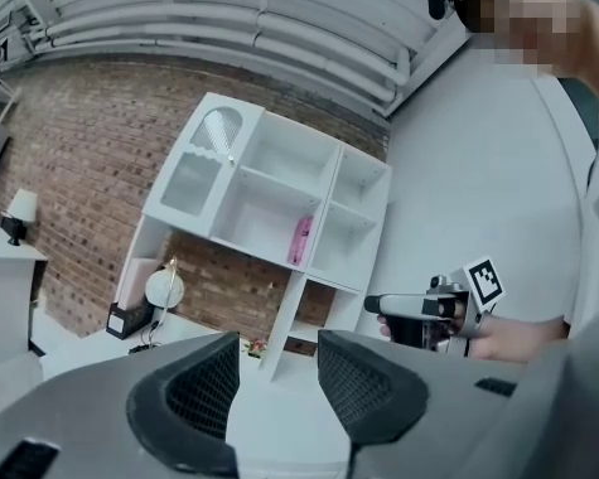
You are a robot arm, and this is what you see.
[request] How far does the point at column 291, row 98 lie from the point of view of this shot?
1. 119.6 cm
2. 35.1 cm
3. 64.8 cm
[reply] 1. 119.6 cm
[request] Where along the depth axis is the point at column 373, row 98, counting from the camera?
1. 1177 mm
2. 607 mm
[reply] 1. 1177 mm
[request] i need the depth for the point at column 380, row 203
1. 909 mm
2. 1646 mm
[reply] 1. 909 mm
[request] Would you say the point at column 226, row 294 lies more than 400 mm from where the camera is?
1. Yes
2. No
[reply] 1. Yes
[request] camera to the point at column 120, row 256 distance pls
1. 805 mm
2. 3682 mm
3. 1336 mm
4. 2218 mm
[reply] 1. 805 mm
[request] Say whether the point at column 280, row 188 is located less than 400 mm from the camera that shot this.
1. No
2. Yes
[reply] 1. No
